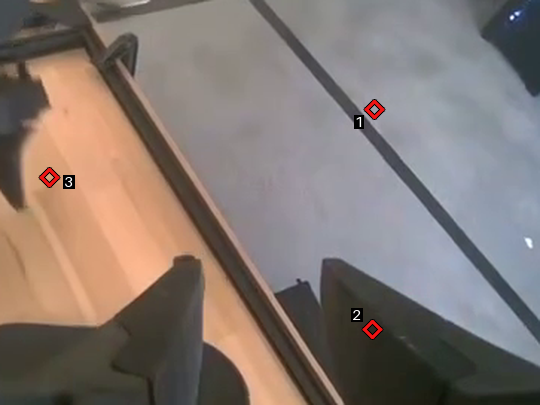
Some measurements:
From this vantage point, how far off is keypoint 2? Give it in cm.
7.8
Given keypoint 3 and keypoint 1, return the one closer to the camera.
keypoint 3
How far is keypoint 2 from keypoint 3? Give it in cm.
53.2
